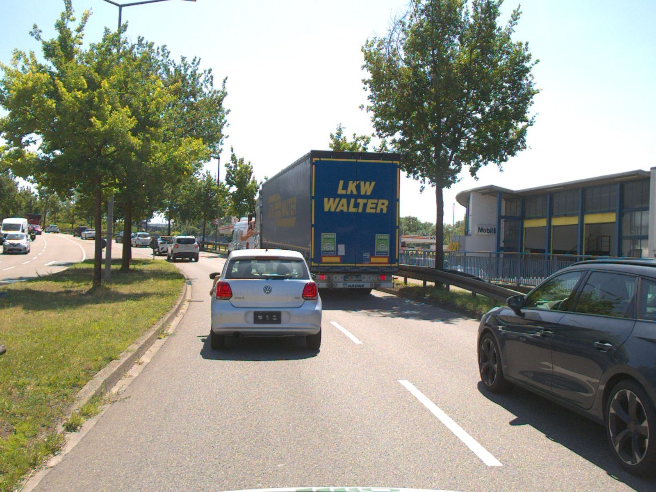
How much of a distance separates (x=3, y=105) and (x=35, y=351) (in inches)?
420

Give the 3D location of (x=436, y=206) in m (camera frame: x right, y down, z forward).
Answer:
(3.34, -1.17, 20.38)

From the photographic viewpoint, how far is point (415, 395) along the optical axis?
6970mm

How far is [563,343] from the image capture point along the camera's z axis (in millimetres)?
5711

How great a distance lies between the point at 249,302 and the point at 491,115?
486 inches

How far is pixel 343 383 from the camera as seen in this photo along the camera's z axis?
7.49 metres

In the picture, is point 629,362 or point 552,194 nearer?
point 629,362

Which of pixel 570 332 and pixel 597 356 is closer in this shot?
pixel 597 356

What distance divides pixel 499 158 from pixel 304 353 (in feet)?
39.5

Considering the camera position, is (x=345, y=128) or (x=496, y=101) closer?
(x=496, y=101)

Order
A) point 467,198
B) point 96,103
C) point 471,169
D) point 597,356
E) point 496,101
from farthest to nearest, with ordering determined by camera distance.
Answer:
point 467,198 > point 471,169 > point 496,101 > point 96,103 > point 597,356

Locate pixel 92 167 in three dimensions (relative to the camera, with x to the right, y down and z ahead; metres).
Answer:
(-6.04, -1.90, 16.80)

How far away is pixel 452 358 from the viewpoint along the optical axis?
368 inches

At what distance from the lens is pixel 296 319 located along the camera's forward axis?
9.38 metres

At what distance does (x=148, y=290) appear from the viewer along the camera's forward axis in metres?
19.2

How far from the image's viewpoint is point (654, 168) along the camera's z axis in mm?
32319

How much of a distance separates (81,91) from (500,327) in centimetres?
1417

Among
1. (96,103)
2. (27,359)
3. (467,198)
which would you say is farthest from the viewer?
(467,198)

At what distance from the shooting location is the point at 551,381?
5.91m

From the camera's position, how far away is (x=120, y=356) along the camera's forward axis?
805cm

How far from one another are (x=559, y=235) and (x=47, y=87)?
37.3 meters

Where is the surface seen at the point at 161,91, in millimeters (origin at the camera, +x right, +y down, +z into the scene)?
(-4990, -4424, 19700)

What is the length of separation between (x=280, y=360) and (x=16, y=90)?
11.7m
